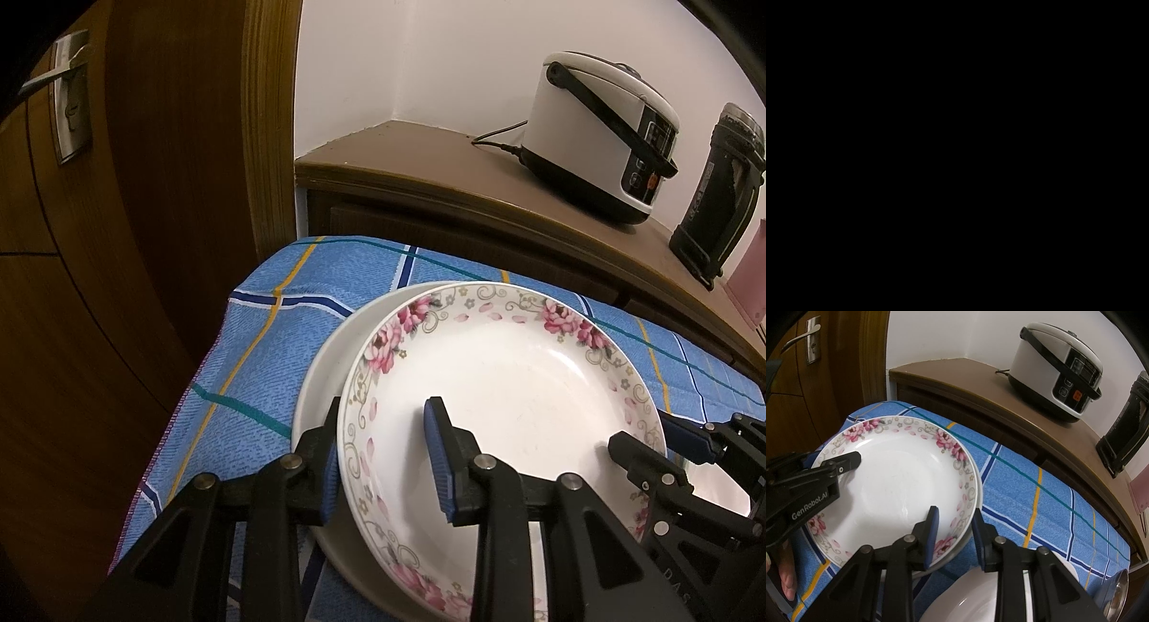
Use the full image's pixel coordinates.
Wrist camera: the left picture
how far away is the floral plate at x=508, y=383 from the surface at x=509, y=122
[cm] A rough figure will do. Number only. -> 57
How far would I have to move to get from the plain white plate at x=330, y=354 to the surface at x=212, y=533 in a straight line (cm)? A rough figure will do. Number only. -> 10
What's the depth of the plain white plate at x=330, y=354 in this frame (cm)? A rough figure will do. Number only. -> 14
Check whether the surface at x=285, y=433 lies at a greater depth than the floral plate at x=508, y=383. -> no
